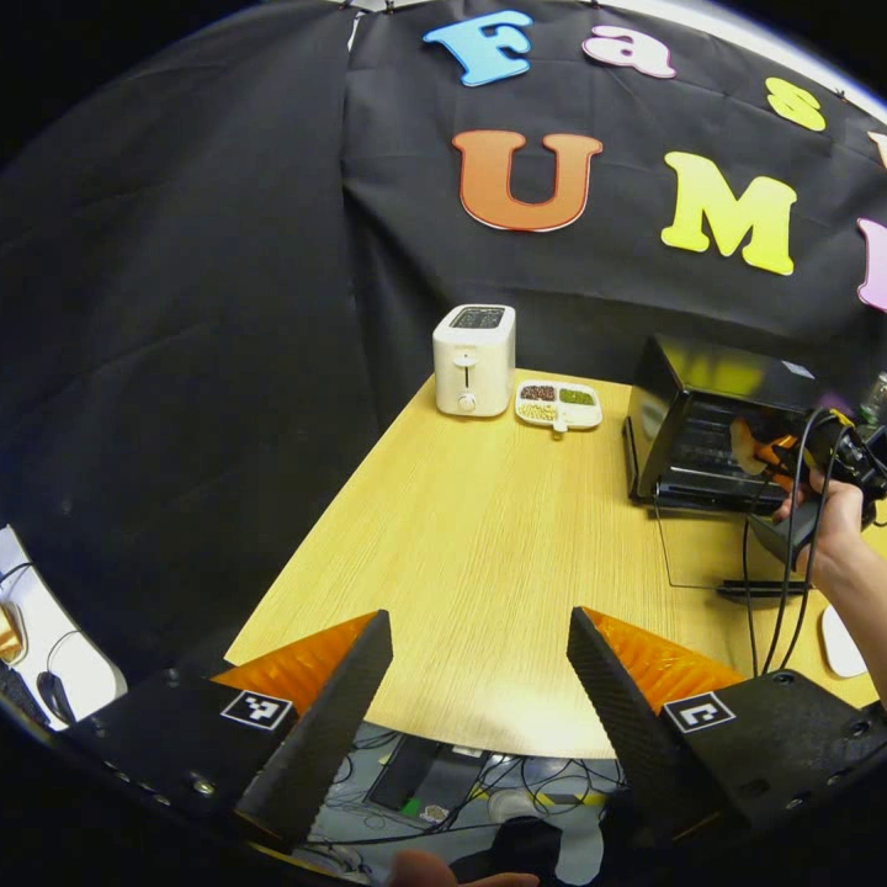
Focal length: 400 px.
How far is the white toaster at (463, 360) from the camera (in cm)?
59.5
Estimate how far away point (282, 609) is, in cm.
33.5
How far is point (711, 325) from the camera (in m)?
0.71
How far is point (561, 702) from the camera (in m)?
0.28
